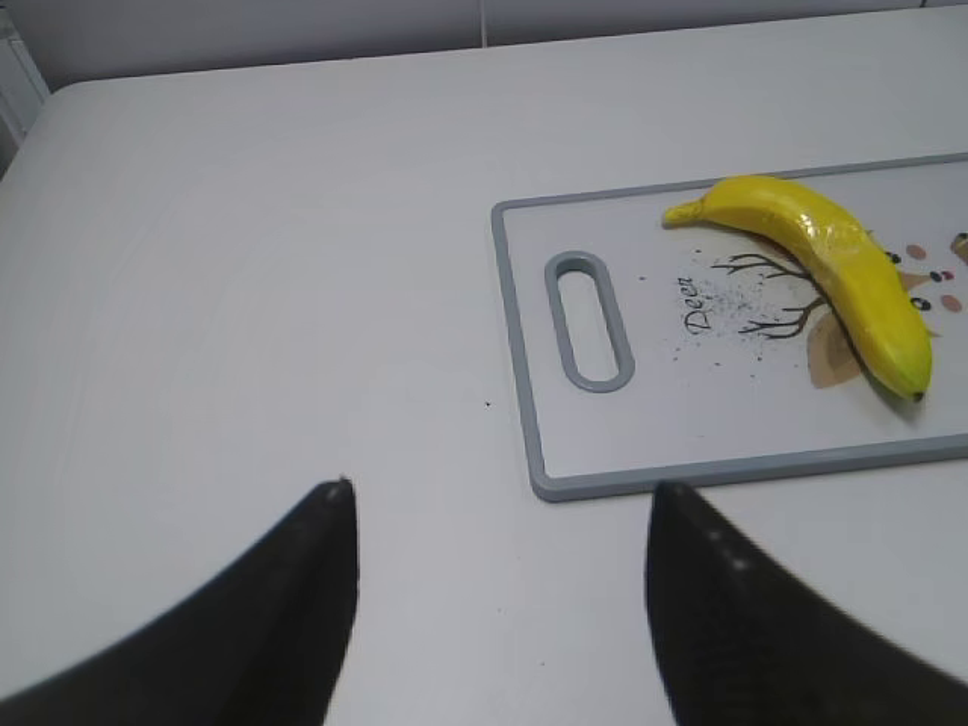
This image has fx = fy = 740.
end effector lateral offset to the plastic banana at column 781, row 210 (inches; count right as positive) ... +6.9
the grey handle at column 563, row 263 depth along approach from the gripper tips (inches) ... 14.4
the cutting board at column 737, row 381 lateral side relative to the gripper ... right
the grey handle lateral side relative to the gripper ... right
the cutting board z distance from camera (inches) ... 16.3
